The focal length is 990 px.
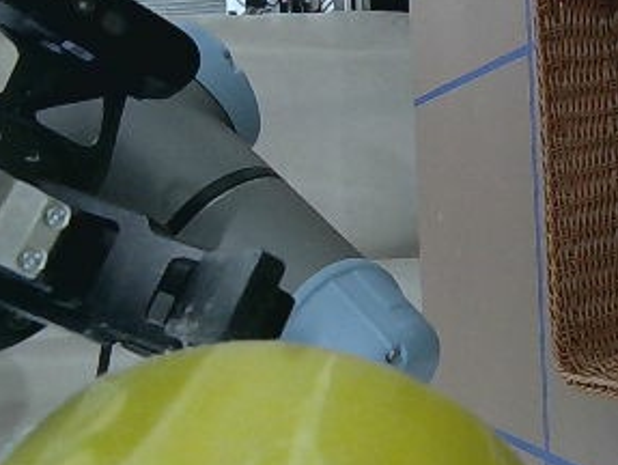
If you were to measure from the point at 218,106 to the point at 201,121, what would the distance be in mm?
33

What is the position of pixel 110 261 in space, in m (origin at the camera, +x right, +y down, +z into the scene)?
(-0.052, 0.008, 0.278)

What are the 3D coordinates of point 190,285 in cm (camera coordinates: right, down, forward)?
(-3.0, 1.4, 26.7)

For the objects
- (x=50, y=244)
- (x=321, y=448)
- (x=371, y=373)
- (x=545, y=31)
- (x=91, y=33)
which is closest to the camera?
(x=321, y=448)

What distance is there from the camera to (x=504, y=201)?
3.376 ft

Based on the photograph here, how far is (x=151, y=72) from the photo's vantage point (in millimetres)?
352

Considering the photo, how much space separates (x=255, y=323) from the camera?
0.814 ft

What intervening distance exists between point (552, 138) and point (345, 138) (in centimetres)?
118.1

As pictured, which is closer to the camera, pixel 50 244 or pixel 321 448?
pixel 321 448

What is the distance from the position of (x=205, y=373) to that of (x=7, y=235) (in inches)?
6.09

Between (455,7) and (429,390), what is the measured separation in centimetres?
108.3

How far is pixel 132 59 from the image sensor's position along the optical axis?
34.8cm

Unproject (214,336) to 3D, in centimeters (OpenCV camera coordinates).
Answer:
(-2.2, 2.5, 24.4)

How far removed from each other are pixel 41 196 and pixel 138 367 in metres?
0.148

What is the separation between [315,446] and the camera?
10.6 cm

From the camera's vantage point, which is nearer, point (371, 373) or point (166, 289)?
point (371, 373)

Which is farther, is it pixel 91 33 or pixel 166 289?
pixel 91 33

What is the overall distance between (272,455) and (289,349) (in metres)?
0.027

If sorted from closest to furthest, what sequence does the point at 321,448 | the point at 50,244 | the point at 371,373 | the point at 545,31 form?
the point at 321,448
the point at 371,373
the point at 50,244
the point at 545,31

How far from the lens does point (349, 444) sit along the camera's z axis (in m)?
0.107

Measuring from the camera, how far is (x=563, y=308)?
2.460 ft

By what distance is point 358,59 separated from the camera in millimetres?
1945

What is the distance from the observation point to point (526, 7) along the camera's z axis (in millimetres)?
953
